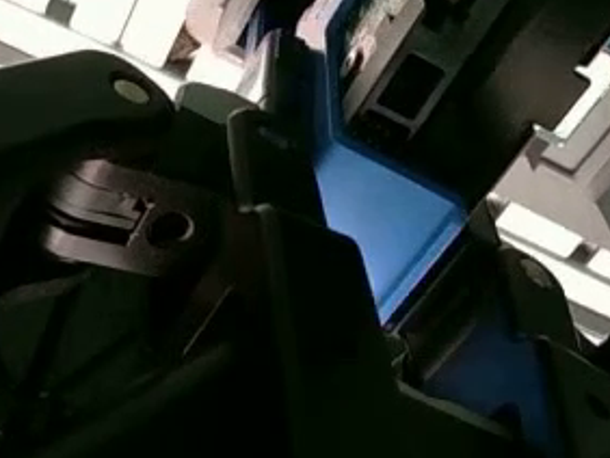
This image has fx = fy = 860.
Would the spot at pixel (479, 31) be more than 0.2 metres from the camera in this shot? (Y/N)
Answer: N
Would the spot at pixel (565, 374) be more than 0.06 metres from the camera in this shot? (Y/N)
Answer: Y
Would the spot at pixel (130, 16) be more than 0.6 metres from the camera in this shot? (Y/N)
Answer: N
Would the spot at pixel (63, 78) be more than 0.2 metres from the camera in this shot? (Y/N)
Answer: N
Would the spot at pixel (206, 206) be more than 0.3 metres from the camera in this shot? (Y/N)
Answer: N
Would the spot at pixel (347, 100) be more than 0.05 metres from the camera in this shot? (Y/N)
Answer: Y
